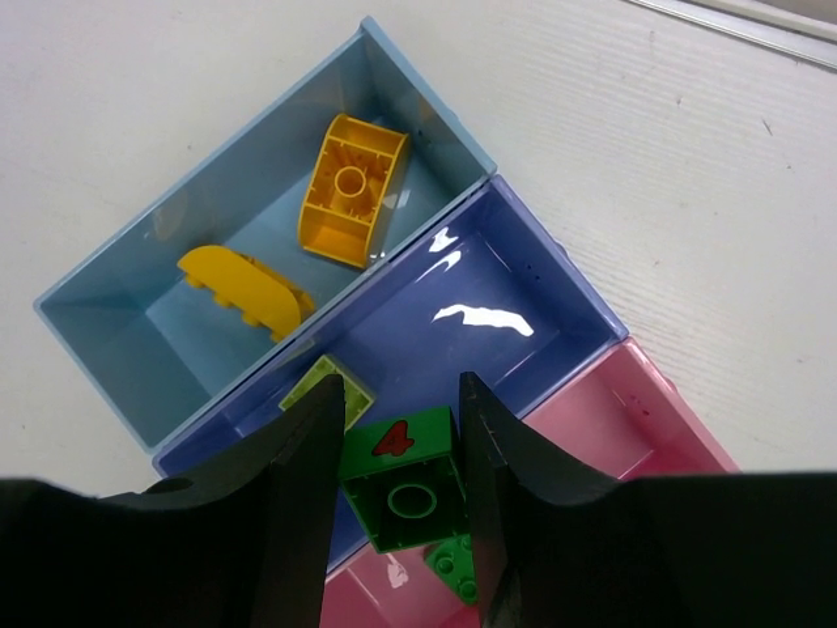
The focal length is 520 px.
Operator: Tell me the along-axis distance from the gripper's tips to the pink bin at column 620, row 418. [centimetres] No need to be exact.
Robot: 4 centimetres
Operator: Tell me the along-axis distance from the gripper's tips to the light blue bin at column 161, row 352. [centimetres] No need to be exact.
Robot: 7 centimetres
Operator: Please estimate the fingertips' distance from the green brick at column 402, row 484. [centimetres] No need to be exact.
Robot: 3 centimetres
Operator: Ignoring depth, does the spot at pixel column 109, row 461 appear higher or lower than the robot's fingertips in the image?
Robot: Lower
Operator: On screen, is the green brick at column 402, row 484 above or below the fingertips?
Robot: Below
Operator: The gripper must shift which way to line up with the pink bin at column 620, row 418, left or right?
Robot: Right
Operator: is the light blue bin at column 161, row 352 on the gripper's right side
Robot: No
